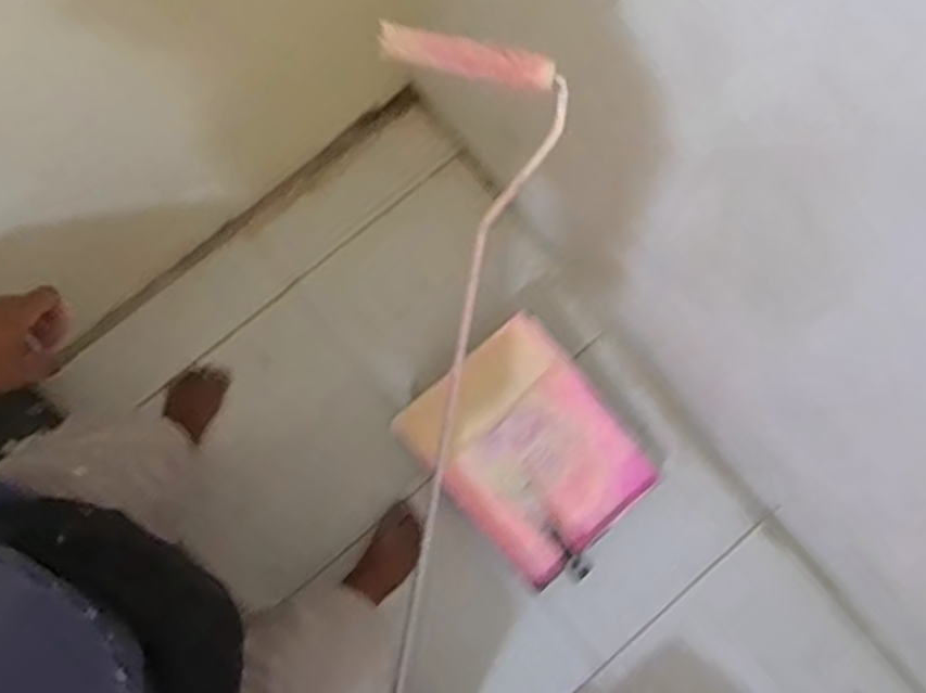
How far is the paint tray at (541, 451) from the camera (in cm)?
126.3
